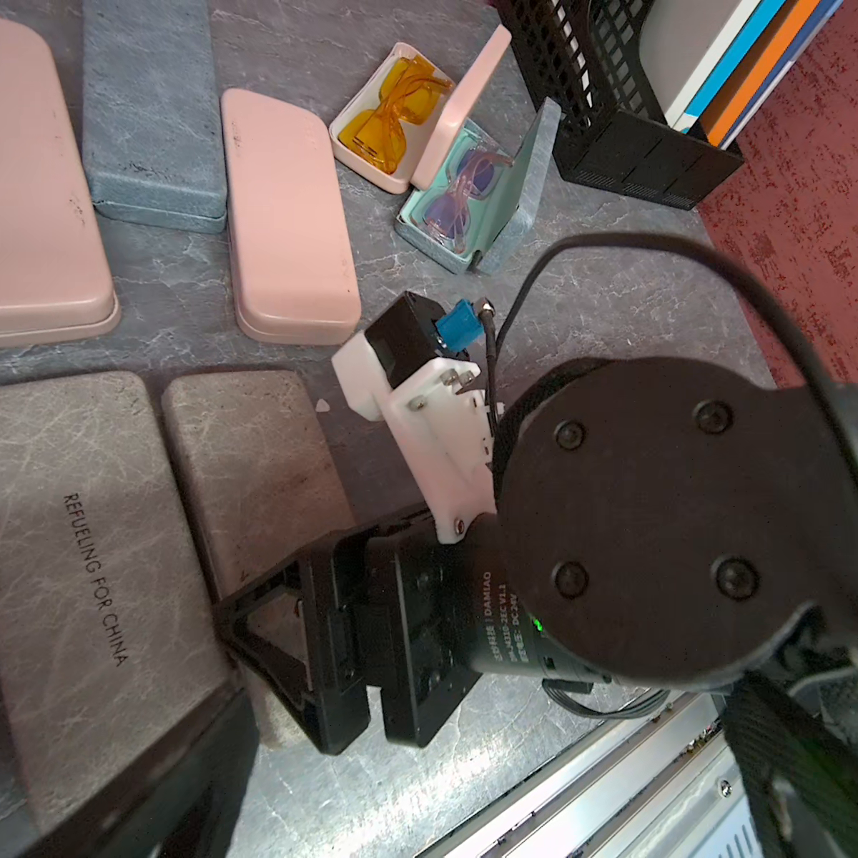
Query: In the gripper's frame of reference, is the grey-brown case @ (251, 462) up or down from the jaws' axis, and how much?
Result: 3.3 cm down.
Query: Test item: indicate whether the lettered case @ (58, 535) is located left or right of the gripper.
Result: left
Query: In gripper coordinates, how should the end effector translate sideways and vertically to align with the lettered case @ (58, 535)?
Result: 17.0 cm left, then 3.3 cm down.
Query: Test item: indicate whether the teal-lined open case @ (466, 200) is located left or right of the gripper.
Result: left
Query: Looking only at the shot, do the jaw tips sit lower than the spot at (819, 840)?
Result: No.
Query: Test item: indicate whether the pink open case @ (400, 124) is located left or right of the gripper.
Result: left
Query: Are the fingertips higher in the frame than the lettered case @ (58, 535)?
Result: No.
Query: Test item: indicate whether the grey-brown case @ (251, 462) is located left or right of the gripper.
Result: left
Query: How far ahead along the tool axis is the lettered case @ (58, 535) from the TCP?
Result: 8.8 cm.
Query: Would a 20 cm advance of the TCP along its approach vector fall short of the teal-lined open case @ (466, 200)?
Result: Yes
